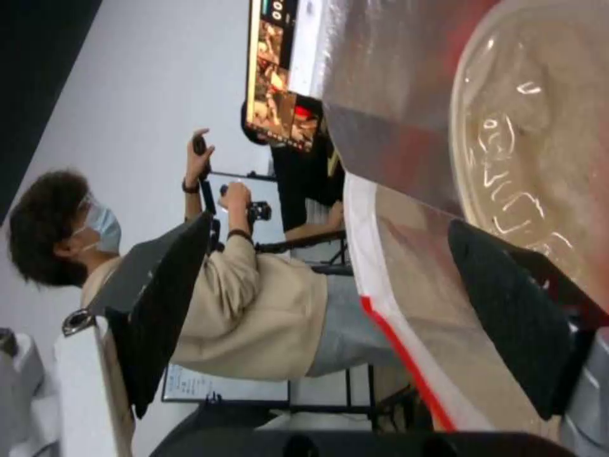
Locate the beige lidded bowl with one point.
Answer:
(539, 139)

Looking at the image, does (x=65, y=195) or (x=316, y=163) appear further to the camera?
(x=316, y=163)

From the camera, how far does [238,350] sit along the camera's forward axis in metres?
0.87

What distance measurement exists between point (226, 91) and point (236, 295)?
2848 mm

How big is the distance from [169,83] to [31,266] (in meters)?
2.73

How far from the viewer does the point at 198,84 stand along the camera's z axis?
10.767 feet

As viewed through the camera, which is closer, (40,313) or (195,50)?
(40,313)

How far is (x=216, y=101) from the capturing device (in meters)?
3.27

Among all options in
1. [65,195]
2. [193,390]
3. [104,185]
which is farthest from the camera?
[104,185]

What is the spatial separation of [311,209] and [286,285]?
3.126 feet

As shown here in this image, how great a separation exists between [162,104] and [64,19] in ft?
3.64

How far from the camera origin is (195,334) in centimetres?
83.2

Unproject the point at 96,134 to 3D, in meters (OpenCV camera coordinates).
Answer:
(-2.045, -0.687, 3.003)

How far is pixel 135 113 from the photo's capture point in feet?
10.18

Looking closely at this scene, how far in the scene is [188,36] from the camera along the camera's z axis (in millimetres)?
3372

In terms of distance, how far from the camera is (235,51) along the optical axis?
344.4 cm

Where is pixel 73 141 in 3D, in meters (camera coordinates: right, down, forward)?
(-2.243, -0.628, 2.963)

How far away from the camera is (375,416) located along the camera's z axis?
211.8cm
